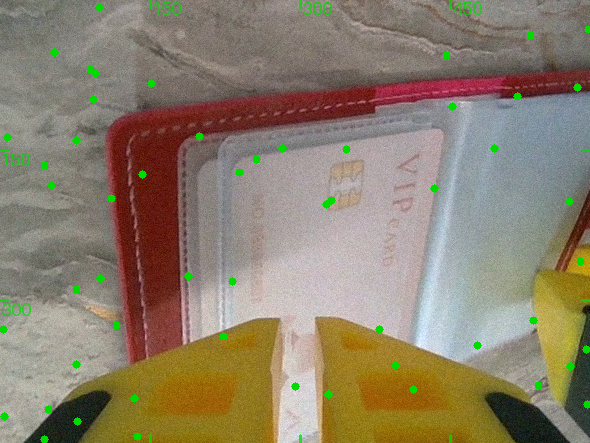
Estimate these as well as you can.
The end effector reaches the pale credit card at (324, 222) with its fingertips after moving 6 mm right, 10 mm up and 28 mm forward.
